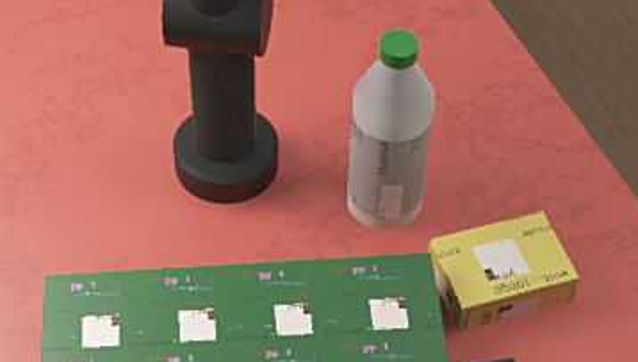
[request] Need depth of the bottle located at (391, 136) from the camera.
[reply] About 108.0 cm
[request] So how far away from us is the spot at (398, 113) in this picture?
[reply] About 106.6 cm
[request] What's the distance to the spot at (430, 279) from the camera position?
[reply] About 107.1 cm
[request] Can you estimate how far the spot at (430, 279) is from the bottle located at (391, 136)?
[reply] About 11.5 cm
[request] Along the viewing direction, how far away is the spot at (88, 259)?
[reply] About 114.2 cm
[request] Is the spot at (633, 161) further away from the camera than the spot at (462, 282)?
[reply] Yes
